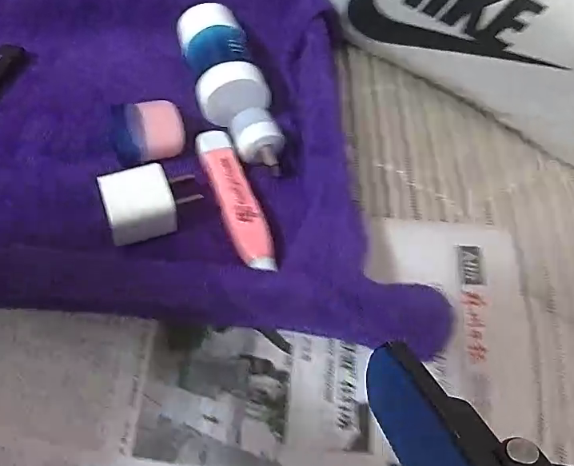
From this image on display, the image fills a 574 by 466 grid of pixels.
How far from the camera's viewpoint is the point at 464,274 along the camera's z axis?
9.16 inches

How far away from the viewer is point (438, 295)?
0.666 ft

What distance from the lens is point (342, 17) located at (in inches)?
11.71

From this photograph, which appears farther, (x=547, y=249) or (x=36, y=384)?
(x=547, y=249)

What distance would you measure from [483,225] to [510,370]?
3.14 inches

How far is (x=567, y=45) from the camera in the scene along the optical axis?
0.237 m

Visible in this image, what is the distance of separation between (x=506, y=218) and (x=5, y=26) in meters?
0.347

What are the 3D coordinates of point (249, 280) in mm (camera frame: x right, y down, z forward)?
(-14, 18, 182)

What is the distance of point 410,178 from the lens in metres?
0.270

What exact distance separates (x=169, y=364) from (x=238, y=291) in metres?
0.048

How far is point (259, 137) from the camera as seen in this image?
235 mm

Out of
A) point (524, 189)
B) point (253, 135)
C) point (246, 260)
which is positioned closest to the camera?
point (246, 260)

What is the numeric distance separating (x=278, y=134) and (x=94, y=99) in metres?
0.113

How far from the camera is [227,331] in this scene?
210 mm

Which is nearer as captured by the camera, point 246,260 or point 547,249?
point 246,260

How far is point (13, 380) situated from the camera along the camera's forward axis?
18.0 centimetres

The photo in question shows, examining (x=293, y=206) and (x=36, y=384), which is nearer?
(x=36, y=384)

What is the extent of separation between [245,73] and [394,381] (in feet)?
0.600

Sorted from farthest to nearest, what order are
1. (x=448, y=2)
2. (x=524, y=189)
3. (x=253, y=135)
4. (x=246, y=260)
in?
(x=524, y=189) → (x=448, y=2) → (x=253, y=135) → (x=246, y=260)

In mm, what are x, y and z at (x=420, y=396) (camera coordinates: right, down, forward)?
(28, 32, 92)

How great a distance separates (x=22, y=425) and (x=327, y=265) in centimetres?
14.0

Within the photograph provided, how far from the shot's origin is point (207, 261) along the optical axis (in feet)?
0.721

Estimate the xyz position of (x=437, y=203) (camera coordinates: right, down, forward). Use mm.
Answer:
(84, -15, 263)
